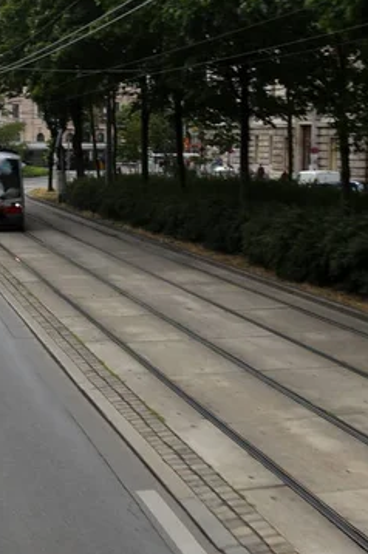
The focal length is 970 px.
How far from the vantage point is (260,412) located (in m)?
11.0

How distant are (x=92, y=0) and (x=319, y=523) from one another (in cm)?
3061

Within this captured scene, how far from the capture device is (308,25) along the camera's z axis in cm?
2278

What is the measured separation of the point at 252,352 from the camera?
14.5 m

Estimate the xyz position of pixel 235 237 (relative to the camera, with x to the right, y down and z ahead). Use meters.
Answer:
(1.37, -1.04, 25.79)

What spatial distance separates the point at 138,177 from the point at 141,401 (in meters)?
31.0

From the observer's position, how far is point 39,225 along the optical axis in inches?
1471

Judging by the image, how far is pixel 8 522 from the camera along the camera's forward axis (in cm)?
759

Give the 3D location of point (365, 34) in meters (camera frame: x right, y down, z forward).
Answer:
(3.61, -4.81, 19.58)

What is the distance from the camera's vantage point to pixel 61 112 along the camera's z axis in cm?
4971

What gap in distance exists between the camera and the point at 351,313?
17.6m

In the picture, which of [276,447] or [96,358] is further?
[96,358]

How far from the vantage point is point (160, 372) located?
12.9m

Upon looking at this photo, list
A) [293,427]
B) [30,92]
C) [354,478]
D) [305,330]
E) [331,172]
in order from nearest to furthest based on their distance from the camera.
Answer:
[354,478] → [293,427] → [305,330] → [30,92] → [331,172]

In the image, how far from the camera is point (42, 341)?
14.9 metres

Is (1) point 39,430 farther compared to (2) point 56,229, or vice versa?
(2) point 56,229

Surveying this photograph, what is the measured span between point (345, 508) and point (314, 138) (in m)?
52.6

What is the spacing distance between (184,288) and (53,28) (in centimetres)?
1820

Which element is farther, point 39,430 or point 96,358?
point 96,358

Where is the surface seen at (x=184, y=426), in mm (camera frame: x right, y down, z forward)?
(8, 1588, 10291)

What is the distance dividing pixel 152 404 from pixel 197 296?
8.97 meters

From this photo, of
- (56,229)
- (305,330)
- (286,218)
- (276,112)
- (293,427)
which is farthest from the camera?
(56,229)

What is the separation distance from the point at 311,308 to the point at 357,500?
34.2 ft
